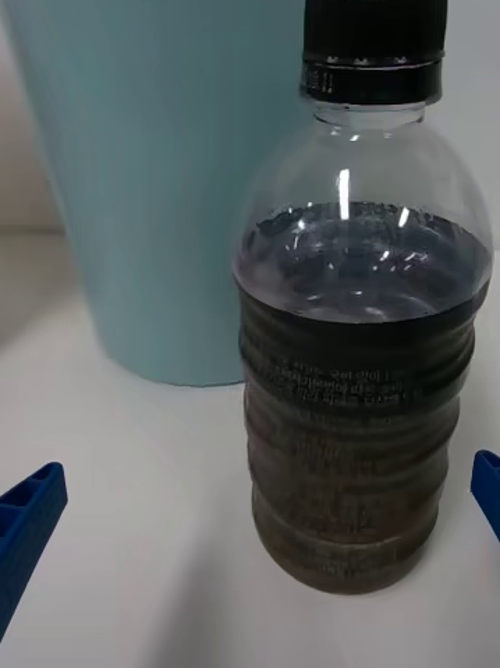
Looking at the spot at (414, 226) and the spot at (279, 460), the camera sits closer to the spot at (414, 226).
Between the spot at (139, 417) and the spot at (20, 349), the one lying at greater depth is the spot at (20, 349).
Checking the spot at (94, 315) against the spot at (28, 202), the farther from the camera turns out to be the spot at (28, 202).
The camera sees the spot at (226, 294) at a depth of 25.7 cm.
